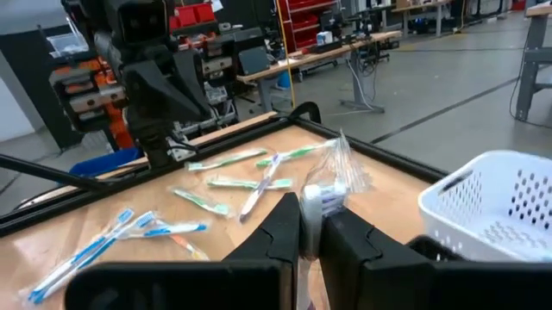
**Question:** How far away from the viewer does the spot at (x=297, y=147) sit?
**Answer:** Close to 0.64 m.

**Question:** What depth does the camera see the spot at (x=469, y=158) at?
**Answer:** Looks like 1.88 m.

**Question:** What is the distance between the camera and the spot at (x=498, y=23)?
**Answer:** Roughly 5.20 m.

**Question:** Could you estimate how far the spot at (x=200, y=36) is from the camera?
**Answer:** 2.05 m.

